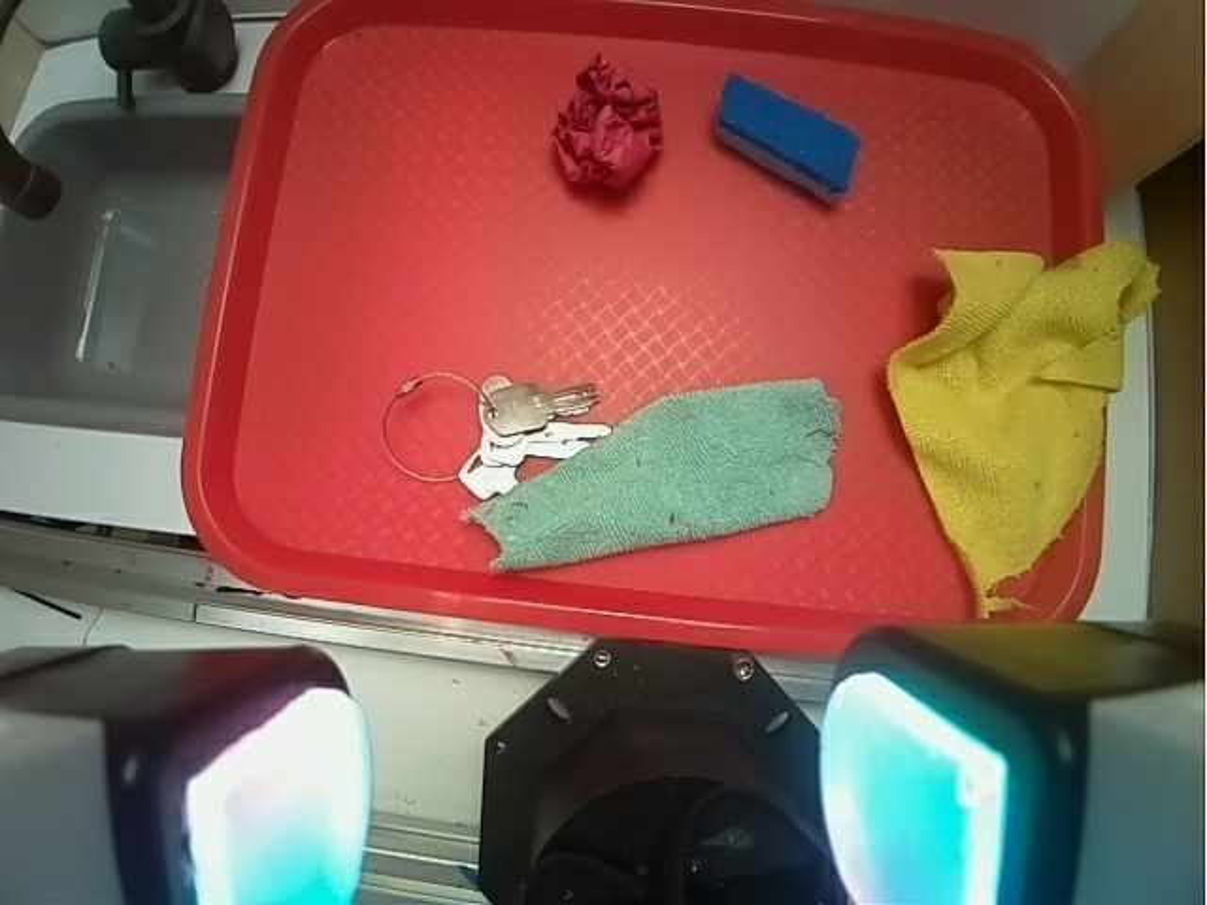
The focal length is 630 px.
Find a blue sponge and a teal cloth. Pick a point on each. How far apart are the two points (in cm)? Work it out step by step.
Blue sponge: at (789, 138), depth ~ 30.3 cm
Teal cloth: at (679, 472), depth ~ 30.0 cm
Difference in the image plane ~ 17.6 cm
Depth difference = 30.3 - 30.0 = 0.3 cm
Total distance = sqrt(difference in the image plane**2 + depth difference**2) = sqrt(17.6**2 + 0.3**2) = 17.6 cm
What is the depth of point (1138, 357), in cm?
30.4
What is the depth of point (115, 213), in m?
0.347
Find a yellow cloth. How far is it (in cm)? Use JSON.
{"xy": [1021, 406], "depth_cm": 29.1}
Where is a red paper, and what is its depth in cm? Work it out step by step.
Pixel: (608, 127)
Edges: (581, 186), (633, 83)
Apparent size = sqrt((633 - 581)**2 + (186 - 83)**2) = 115 px
True size ~ 5.7 cm
Distance from the camera = focal length * true size / apparent size = 630 * 5.7 / 115 = 31.2 cm
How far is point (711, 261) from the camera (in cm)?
31.5
